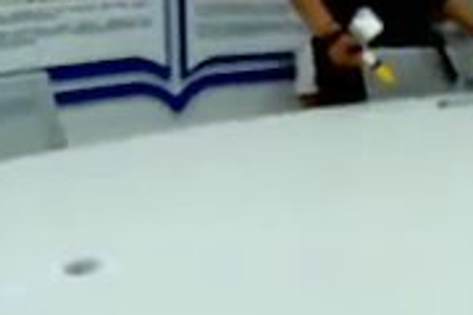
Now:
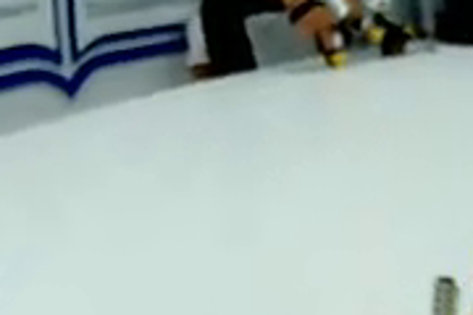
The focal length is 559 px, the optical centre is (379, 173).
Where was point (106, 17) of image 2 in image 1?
[217, 38]
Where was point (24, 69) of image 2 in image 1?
[133, 81]
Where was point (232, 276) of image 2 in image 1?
[344, 287]
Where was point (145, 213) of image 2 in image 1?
[259, 224]
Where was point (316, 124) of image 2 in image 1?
[425, 157]
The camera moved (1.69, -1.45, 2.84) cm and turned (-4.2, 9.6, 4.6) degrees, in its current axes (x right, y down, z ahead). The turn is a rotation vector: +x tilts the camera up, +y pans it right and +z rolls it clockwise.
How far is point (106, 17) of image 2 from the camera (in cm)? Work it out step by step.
In image 1: (217, 38)
Lens distortion: too large to triangulate
Depth by eye ~ 210.3 cm
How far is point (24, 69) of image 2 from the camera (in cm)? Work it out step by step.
In image 1: (133, 81)
Lens distortion: too large to triangulate
Depth by eye ~ 185.1 cm
